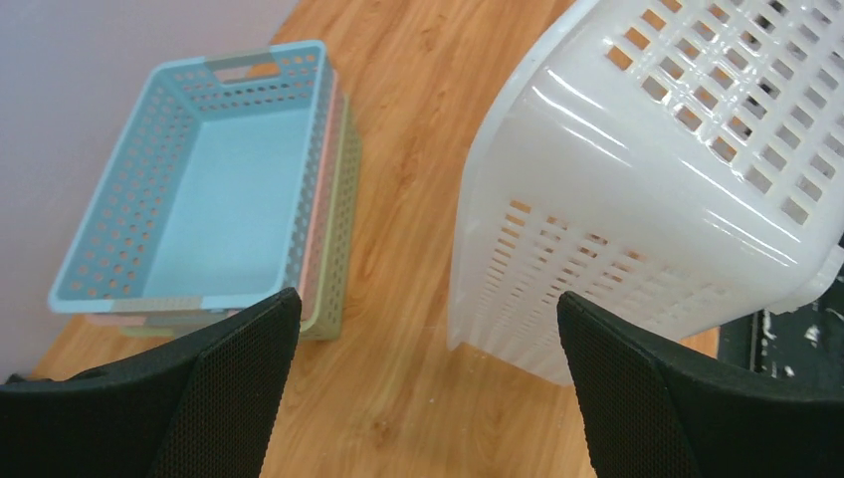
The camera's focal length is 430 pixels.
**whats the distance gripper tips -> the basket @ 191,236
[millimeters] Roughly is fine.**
409

